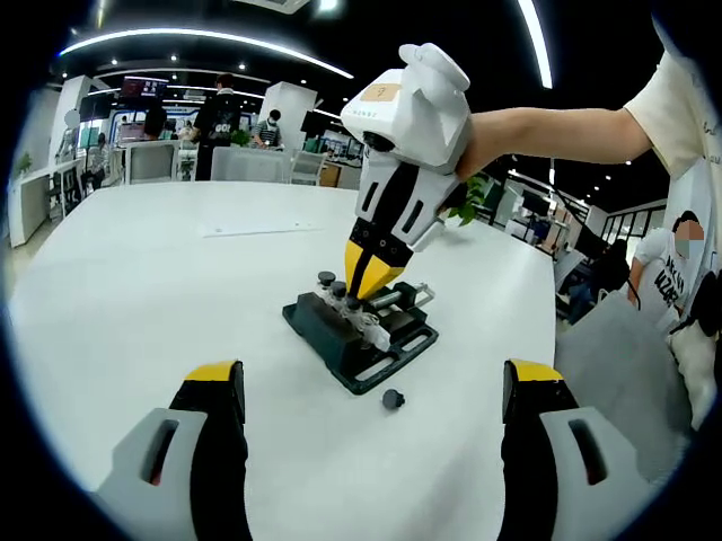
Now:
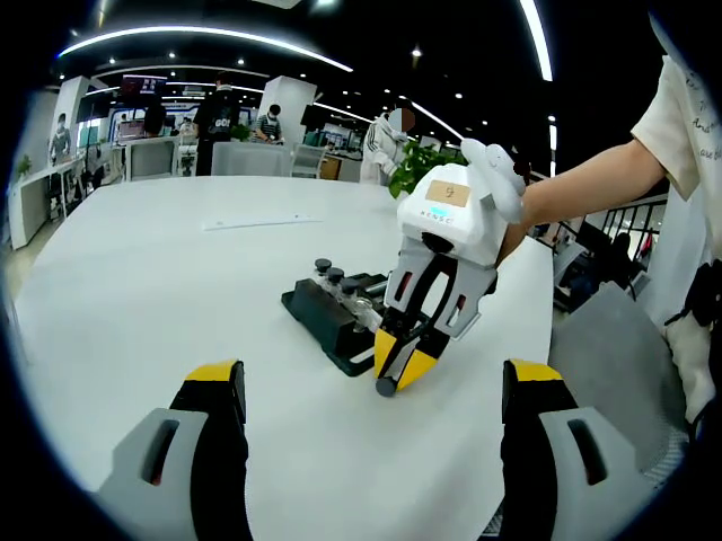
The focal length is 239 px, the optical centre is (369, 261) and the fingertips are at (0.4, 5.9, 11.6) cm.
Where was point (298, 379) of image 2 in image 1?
[301, 395]
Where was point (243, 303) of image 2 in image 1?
[242, 315]
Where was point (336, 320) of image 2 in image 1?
[341, 337]
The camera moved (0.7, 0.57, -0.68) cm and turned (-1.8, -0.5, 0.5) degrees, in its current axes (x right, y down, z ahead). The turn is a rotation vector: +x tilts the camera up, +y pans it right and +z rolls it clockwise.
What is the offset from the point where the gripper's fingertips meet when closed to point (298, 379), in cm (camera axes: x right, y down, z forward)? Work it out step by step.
Match in image 1: (301, 395)
Lens distortion: too large to triangulate
Depth by eye ≈ 18.5 cm
Right of the camera ≈ -6.2 cm
Down from the camera ≈ 10.4 cm
From the fingertips = (right, down, depth) - fingertips = (-6.2, 10.4, 18.5) - (0.4, 5.9, 11.6) = (-6.6, 4.5, 6.9) cm
Is that point where the fingertips would close? no
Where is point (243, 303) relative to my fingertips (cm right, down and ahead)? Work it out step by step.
Match in image 1: (242, 315)
Lens distortion: too large to triangulate
Depth by eye ≈ 25.0 cm
Right of the camera ≈ -14.9 cm
Down from the camera ≈ 5.0 cm
From the fingertips = (right, down, depth) - fingertips = (-14.9, 5.0, 25.0) - (0.4, 5.9, 11.6) = (-15.3, -0.9, 13.4) cm
Is that point where the fingertips would close? no
